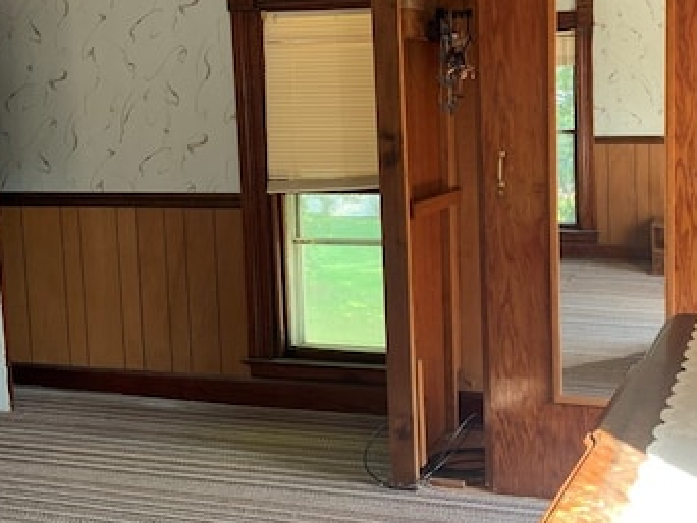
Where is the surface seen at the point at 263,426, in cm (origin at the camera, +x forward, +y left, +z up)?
(455, 38, -74)

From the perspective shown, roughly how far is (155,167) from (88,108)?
473 millimetres

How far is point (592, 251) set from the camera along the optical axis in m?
3.33

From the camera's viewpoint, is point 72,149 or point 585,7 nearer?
point 585,7

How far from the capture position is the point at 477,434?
416 cm

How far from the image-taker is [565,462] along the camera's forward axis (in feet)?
11.4

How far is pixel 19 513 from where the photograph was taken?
3.75 m

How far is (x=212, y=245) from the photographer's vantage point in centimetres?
485

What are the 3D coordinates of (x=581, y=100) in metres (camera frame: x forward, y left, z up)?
(3.24, -0.78, 0.54)

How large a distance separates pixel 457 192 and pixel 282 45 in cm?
114

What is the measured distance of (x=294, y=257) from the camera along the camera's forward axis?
4.76 m

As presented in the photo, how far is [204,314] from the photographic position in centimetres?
494

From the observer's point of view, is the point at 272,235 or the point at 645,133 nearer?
the point at 645,133

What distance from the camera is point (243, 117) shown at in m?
4.62

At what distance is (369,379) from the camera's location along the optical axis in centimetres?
456

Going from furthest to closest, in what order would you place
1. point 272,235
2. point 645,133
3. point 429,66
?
point 272,235, point 429,66, point 645,133

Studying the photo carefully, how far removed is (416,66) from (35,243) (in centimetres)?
257

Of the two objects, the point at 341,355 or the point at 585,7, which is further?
the point at 341,355

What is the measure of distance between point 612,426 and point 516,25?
2.03m

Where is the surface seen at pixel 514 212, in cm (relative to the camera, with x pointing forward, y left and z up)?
(341, -58, 17)

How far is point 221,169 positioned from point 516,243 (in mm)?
1856

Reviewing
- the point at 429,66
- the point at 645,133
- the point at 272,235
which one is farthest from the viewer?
the point at 272,235

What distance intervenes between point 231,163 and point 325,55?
28.2 inches
